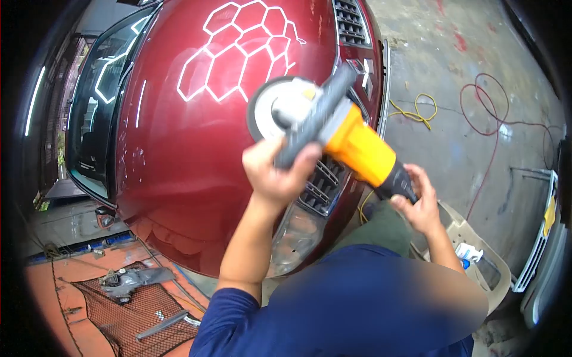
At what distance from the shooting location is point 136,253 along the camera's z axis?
1448 mm

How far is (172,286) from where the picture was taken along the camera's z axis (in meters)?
1.231

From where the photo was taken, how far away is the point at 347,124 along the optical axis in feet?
0.834

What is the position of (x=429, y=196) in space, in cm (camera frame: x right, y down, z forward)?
(26.7, 2.8, 28.3)

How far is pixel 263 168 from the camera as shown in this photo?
0.222 m

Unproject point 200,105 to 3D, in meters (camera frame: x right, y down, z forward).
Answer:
(-0.233, -0.194, 0.395)

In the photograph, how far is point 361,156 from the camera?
272mm

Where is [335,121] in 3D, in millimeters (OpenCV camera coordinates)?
(62, -86, 249)

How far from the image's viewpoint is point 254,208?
0.287 metres

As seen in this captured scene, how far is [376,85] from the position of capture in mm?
490

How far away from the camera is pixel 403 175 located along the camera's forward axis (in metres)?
0.293

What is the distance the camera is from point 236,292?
0.292 meters
